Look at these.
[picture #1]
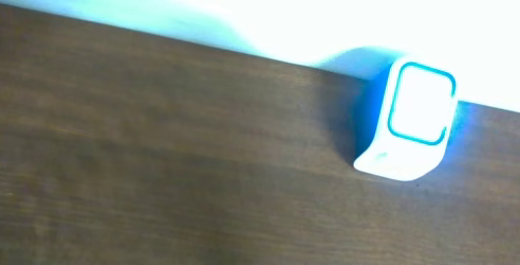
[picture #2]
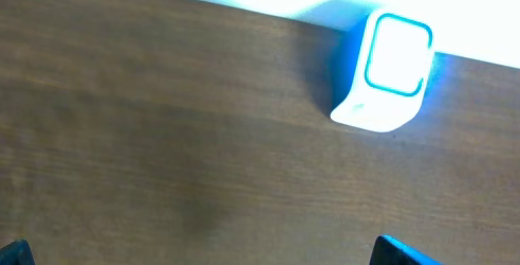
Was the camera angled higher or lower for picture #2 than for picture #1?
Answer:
lower
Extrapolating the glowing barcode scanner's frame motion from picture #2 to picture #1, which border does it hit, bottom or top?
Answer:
bottom
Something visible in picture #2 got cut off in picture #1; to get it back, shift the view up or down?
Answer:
down
